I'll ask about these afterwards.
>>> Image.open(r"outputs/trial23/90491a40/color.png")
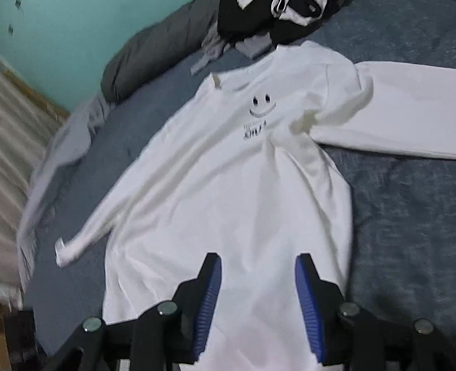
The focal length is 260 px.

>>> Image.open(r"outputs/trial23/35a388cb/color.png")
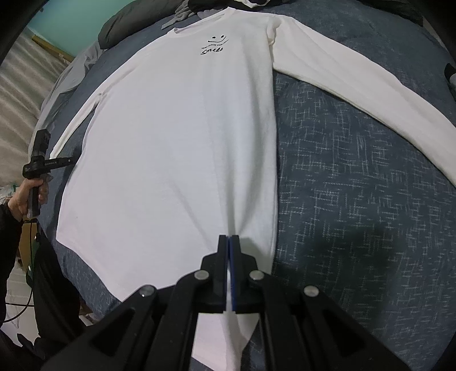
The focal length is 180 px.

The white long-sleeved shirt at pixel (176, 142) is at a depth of 20.1 cm.
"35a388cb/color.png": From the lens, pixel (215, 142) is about 17.2 cm away.
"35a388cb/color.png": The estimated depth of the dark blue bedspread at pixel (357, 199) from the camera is 12.4 cm.
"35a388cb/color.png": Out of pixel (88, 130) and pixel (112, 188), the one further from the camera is pixel (88, 130).
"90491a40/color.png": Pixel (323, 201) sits 22.0 cm from the camera.
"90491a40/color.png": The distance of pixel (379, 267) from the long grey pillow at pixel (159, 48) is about 108.1 cm.
